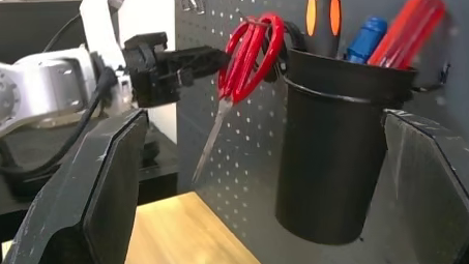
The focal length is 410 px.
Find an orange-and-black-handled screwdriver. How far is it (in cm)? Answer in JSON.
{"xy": [324, 2], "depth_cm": 28.4}
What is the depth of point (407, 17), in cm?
26.5
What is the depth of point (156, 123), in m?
1.22
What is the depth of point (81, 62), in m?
0.32
